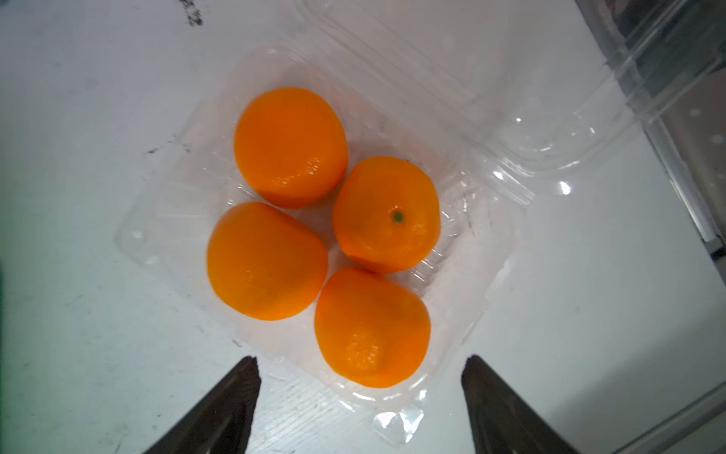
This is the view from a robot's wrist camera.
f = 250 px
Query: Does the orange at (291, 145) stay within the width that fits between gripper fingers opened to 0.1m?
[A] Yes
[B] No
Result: A
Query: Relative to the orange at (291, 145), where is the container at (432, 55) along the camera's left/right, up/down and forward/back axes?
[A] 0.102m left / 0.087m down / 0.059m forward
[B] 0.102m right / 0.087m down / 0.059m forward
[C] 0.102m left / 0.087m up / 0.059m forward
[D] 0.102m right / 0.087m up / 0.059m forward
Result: D
